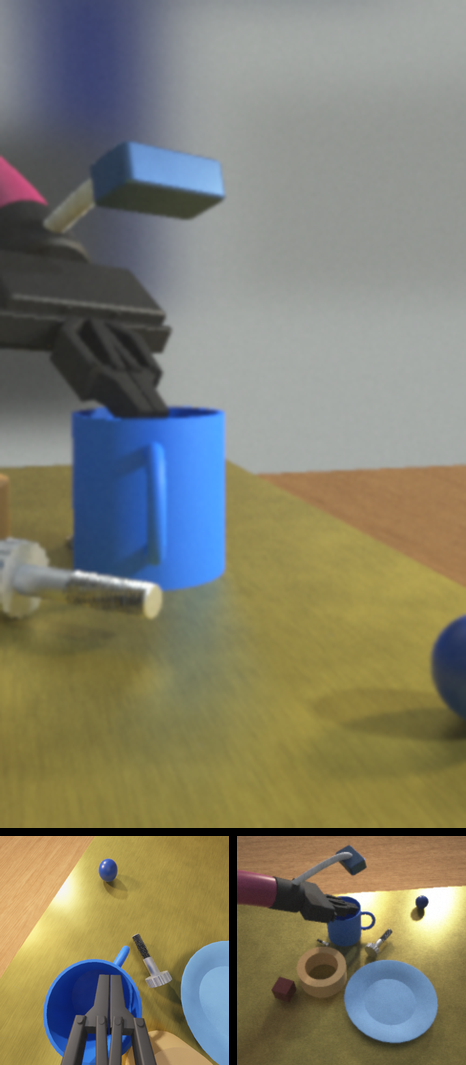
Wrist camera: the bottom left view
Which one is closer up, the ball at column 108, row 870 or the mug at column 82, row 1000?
The mug
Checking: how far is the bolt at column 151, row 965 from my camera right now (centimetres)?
About 19.3 centimetres
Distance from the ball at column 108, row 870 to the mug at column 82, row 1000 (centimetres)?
About 24.3 centimetres
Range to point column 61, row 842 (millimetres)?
About 1202 millimetres
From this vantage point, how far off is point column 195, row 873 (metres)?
About 0.287 metres
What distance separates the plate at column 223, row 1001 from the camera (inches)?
About 8.5 inches
